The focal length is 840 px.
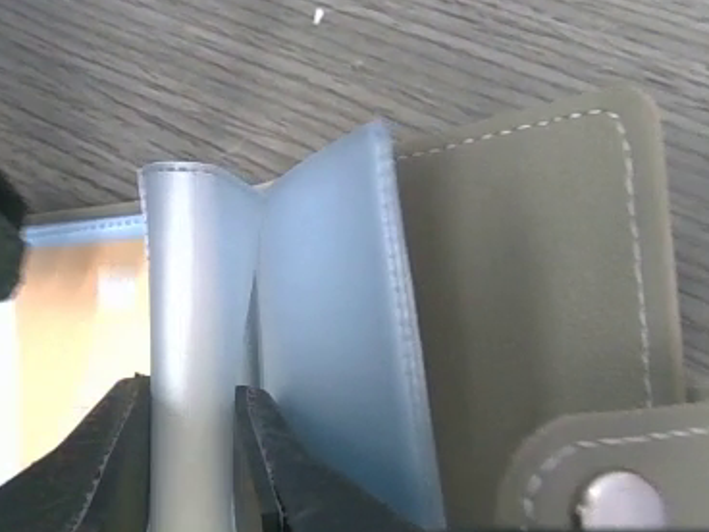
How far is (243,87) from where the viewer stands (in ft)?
0.581

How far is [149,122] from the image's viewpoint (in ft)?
0.599

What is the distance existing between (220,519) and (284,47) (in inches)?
3.80

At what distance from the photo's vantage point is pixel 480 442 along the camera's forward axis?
0.429 ft

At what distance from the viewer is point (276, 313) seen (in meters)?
0.140

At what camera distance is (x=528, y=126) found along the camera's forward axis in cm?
13.2

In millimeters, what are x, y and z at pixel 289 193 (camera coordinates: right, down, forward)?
(-12, -12, 144)

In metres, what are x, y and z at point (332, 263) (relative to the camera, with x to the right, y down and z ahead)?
(-0.004, 0.000, 0.134)

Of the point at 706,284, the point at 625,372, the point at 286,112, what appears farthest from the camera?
the point at 286,112

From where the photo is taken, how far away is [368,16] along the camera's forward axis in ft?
0.563

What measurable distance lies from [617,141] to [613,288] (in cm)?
2.1

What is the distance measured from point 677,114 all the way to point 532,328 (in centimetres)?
5.2

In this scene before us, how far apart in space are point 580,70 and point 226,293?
0.076 meters

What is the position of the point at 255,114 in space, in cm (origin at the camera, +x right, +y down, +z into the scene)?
(-2.1, -3.2, 17.6)

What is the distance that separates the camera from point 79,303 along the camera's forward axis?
0.174 m

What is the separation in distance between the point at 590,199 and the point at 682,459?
0.038 meters

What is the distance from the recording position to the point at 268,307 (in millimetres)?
141

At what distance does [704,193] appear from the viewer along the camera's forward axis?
15.3 centimetres

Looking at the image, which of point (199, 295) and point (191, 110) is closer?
point (199, 295)

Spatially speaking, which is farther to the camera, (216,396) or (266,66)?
(266,66)

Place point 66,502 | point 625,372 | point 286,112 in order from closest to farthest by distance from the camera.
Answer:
point 66,502 < point 625,372 < point 286,112

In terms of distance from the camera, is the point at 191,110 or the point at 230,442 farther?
the point at 191,110

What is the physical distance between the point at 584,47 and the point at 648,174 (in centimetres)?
4.4
